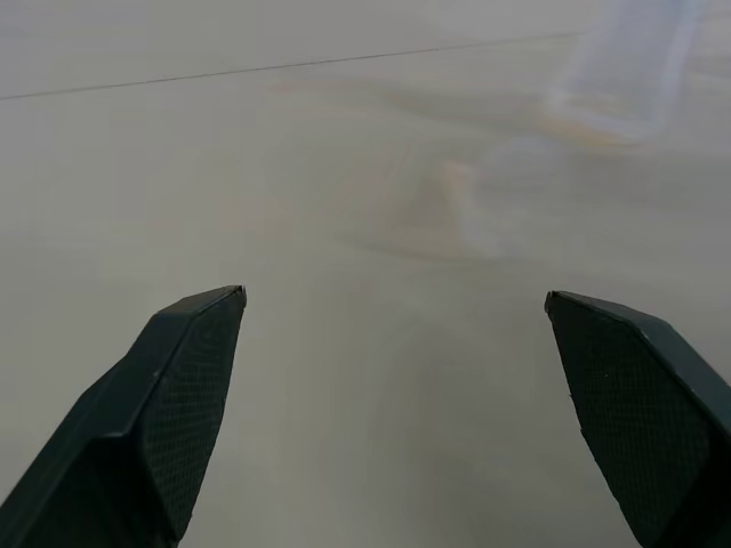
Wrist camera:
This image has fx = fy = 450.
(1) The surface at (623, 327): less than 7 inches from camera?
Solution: yes
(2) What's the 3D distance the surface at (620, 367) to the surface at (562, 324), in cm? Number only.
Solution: 2.2
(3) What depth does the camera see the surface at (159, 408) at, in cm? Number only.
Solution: 6.0
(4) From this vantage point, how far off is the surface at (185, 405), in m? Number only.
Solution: 0.068
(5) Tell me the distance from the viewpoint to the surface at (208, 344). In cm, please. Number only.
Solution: 7.7
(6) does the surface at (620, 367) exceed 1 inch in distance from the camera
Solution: yes
